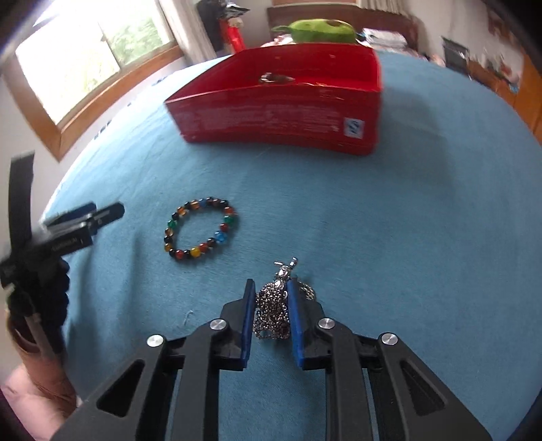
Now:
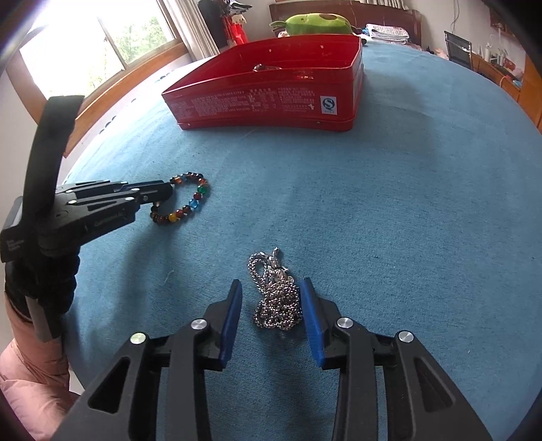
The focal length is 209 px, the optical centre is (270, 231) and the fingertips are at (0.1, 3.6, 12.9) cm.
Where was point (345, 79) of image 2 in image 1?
[374, 102]
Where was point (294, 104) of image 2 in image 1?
[315, 124]
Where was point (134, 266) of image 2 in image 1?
[142, 301]
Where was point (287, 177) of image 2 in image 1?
[313, 208]
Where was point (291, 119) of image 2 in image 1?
[310, 139]
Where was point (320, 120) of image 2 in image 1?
[342, 143]
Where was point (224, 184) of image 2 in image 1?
[242, 212]
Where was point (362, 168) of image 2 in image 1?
[387, 197]
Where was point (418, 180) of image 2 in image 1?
[438, 210]
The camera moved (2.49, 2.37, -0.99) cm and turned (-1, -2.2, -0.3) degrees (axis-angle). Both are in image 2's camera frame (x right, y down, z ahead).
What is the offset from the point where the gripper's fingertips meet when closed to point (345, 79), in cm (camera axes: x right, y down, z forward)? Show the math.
Same point in image 1: (374, 102)
Lens distortion: too large to triangulate
Depth ≈ 13.4 cm
Right of the camera ≈ 6.3 cm
Down from the camera ≈ -12.9 cm
From the fingertips = (right, down, depth) - fingertips = (6.3, -12.9, 13.4) - (0.1, 3.6, 12.9) = (6.2, -16.5, 0.5) cm
Between the fingers? no
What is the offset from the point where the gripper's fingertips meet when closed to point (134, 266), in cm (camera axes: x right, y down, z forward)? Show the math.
Same point in image 1: (142, 301)
Lens distortion: too large to triangulate
Depth ≈ 16.5 cm
Right of the camera ≈ -12.9 cm
Down from the camera ≈ 3.3 cm
From the fingertips = (right, down, depth) - fingertips = (-12.9, 3.3, 16.5) - (0.1, 3.6, 12.9) = (-13.0, -0.3, 3.6) cm
Between the fingers? no
